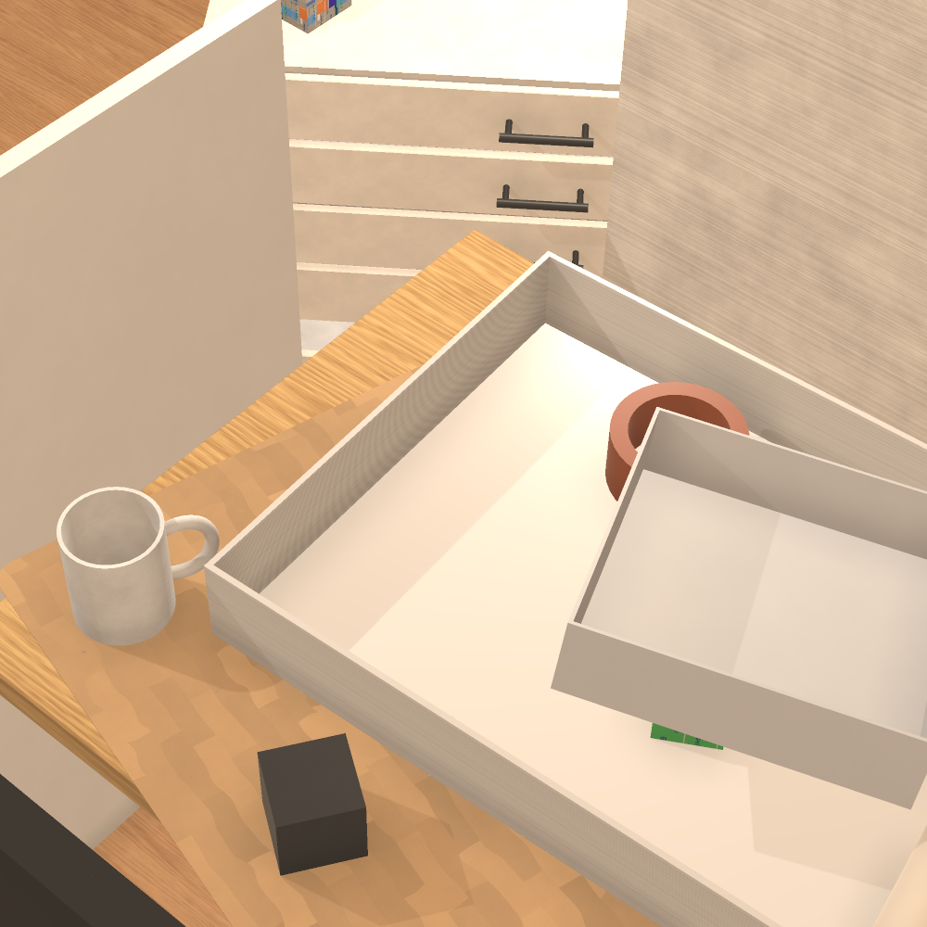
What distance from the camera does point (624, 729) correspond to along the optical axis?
137.0 cm

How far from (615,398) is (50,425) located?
0.517 metres

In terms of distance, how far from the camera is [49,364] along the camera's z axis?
68.00 inches

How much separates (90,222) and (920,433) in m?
0.752

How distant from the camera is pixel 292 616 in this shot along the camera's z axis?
4.392 feet

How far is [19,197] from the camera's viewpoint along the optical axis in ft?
5.221

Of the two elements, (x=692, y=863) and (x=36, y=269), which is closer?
(x=692, y=863)

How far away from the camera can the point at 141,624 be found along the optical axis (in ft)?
4.601

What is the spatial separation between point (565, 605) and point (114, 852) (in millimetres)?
955

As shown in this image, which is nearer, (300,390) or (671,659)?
(671,659)

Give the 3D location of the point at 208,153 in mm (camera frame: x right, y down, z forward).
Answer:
(-221, -268, 1754)

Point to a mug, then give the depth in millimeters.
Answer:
(135, 584), 1370 millimeters

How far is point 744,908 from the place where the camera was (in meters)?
1.199

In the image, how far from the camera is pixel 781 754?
1.244m

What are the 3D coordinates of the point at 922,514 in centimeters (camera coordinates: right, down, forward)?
(31.8, 3.6, 140.7)

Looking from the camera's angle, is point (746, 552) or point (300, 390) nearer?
point (746, 552)

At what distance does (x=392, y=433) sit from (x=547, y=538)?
5.43 inches

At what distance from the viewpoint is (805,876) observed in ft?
4.254
